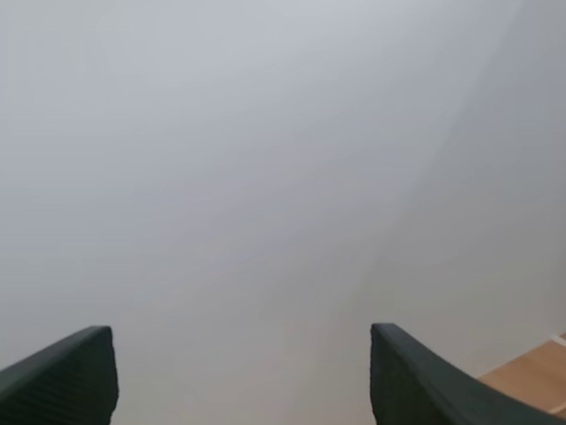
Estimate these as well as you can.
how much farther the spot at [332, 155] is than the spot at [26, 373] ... 21.0 inches
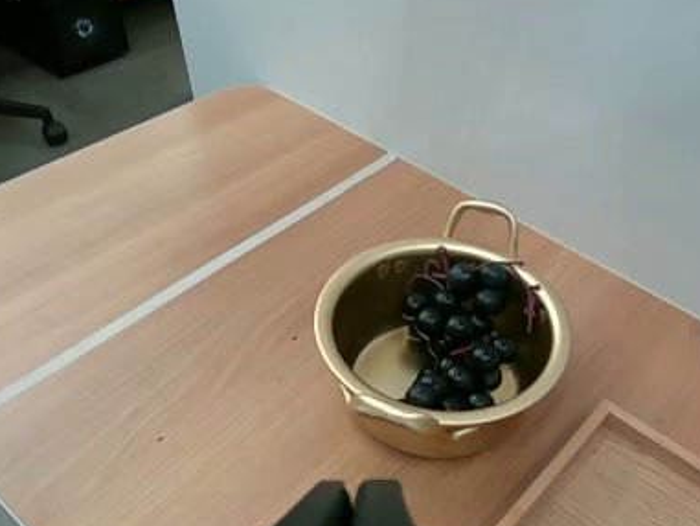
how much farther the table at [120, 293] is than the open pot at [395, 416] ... 7.9 inches
